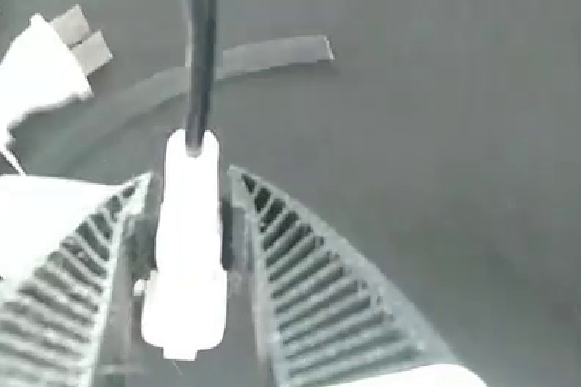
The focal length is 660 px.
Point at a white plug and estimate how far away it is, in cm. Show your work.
Position in the image: (185, 293)
Edges: (181, 360), (193, 156)
Size in the image = √((193 − 181)² + (360 − 156)²) = 204 px
Actual size ≈ 3.8 cm
Distance = focal length × actual size ÷ size in the image = 660 × 3.8 ÷ 204 = 12.3 cm
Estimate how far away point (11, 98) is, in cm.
23.9
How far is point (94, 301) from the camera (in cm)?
9.5
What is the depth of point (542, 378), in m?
0.236
